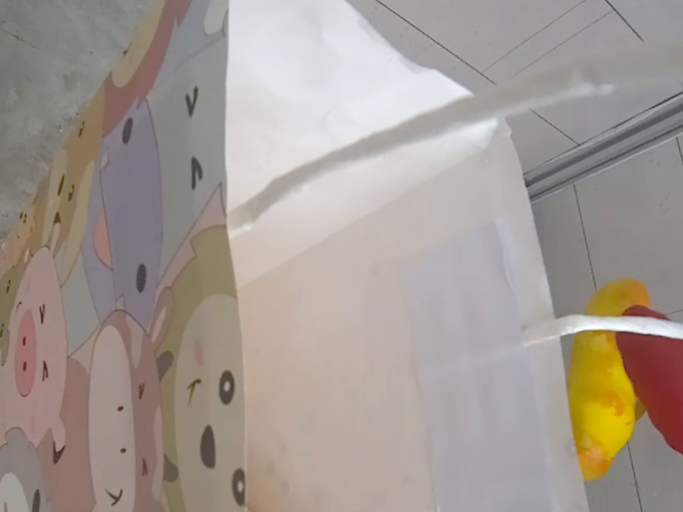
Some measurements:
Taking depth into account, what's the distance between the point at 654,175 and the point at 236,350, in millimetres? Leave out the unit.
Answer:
903
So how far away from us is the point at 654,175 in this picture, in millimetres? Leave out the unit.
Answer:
892
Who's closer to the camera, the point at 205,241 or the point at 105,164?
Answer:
point at 205,241
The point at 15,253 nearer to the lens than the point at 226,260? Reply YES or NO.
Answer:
NO
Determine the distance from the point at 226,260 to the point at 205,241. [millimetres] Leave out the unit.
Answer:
9
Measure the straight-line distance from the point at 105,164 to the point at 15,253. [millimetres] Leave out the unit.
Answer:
85
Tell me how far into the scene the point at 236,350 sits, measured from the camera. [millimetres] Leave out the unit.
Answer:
94
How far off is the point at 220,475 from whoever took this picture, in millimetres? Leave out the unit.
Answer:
91
